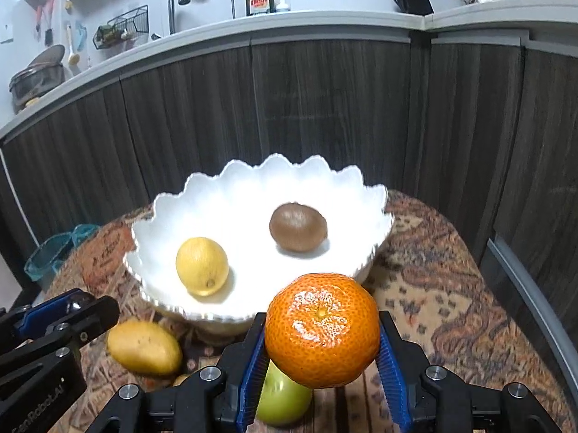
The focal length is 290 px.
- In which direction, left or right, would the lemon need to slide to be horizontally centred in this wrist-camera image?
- right
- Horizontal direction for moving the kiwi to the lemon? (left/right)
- left
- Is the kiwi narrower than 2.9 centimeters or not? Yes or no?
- no
